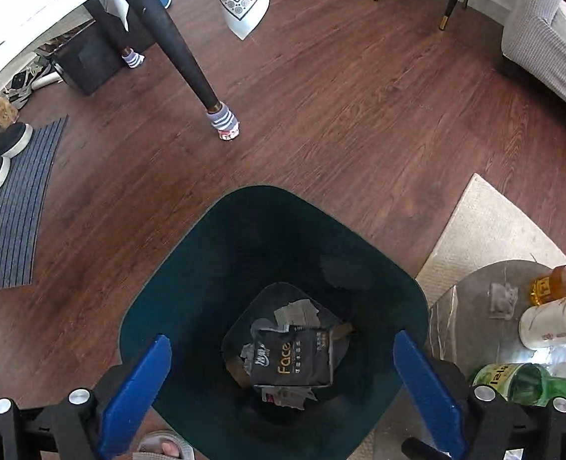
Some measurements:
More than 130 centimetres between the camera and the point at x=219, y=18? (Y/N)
N
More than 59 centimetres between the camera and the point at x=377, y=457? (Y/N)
N
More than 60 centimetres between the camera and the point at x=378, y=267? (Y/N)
N
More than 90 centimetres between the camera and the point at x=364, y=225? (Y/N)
N
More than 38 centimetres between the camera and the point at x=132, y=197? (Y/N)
Y
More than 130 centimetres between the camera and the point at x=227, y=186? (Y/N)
N
